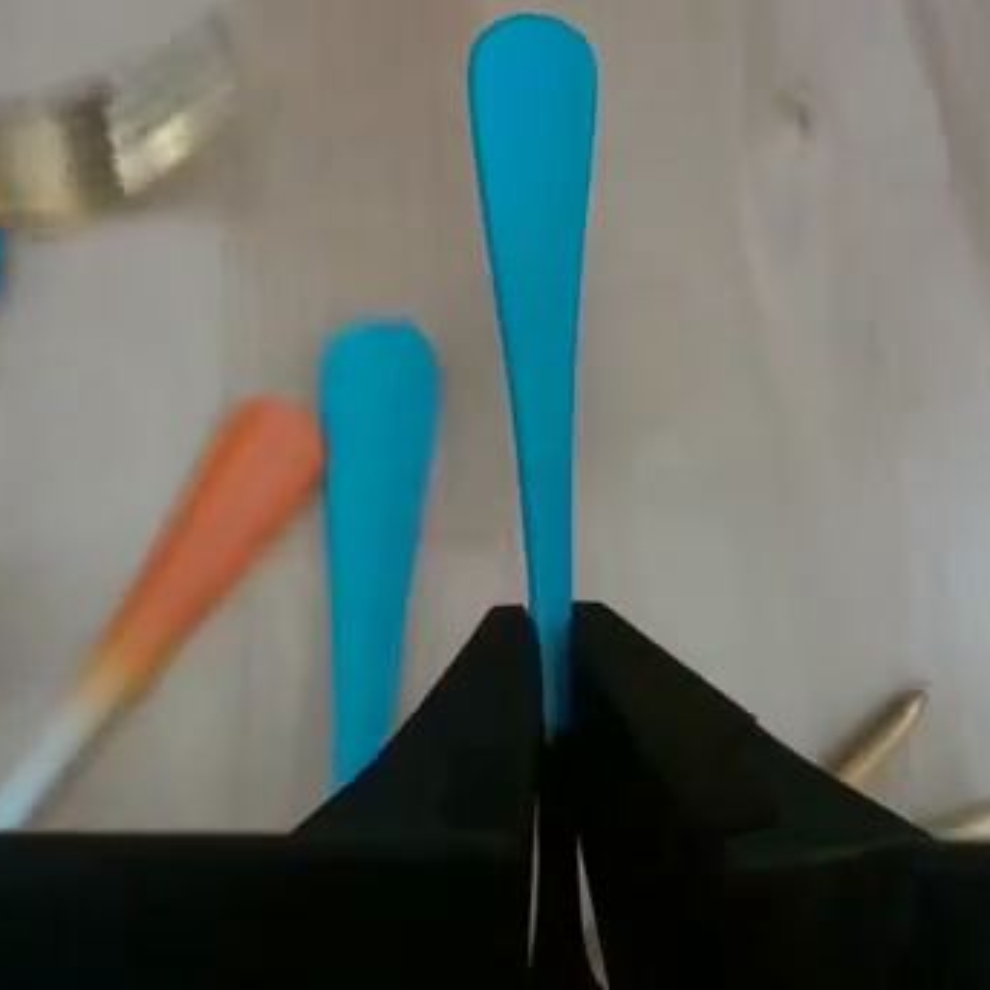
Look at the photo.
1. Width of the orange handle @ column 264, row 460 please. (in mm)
14 millimetres
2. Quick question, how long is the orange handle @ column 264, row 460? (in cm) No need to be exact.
5 centimetres
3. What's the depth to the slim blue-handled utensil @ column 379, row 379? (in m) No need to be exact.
0.15 metres
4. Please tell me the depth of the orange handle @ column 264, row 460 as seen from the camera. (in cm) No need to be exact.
15 centimetres
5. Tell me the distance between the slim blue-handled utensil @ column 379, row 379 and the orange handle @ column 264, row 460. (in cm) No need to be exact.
2 centimetres
